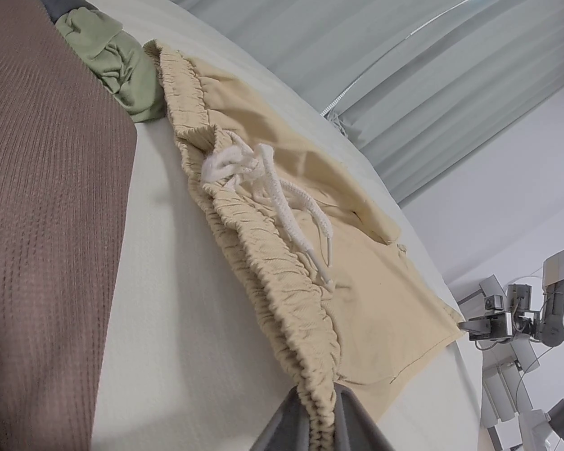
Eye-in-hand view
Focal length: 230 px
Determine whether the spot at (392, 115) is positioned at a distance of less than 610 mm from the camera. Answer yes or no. no
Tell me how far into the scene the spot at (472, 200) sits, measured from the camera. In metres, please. around 1.717 m
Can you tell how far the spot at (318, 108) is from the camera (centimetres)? around 128.8 cm
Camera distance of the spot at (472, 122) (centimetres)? around 144.0 cm
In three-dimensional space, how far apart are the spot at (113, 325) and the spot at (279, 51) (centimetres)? around 126.0 cm
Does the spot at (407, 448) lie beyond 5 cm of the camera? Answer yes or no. yes
